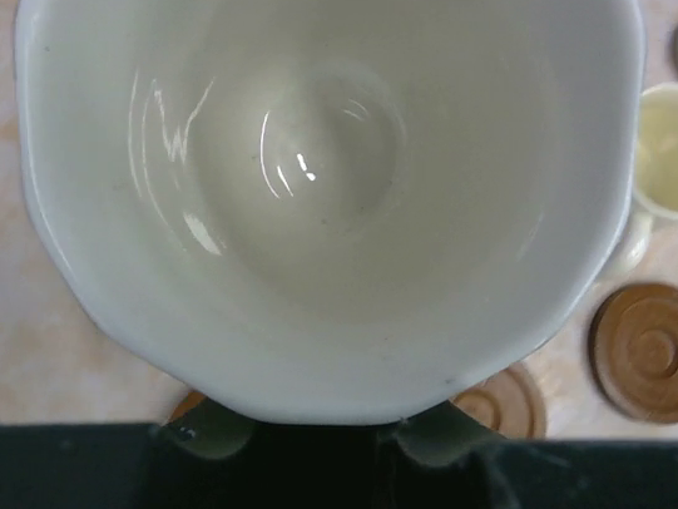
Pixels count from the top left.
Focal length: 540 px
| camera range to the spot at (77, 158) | 8 centimeters |
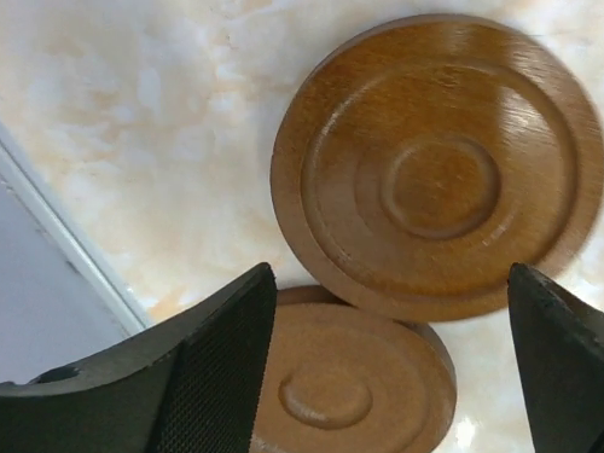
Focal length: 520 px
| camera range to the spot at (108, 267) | 22 centimeters |
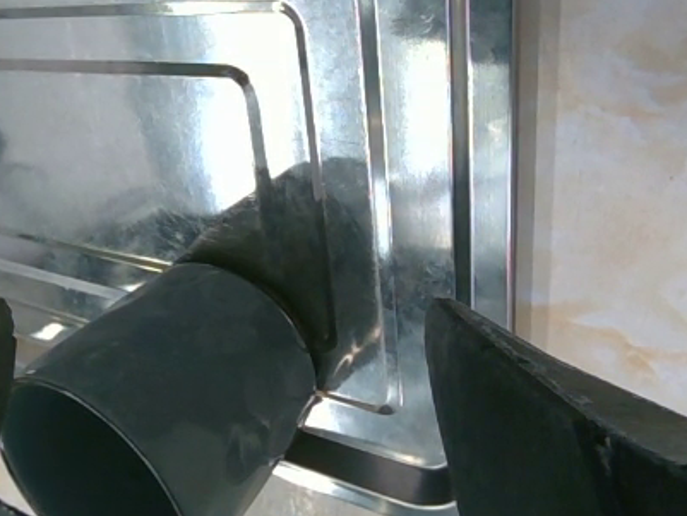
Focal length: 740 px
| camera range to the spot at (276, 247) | 27 centimeters |
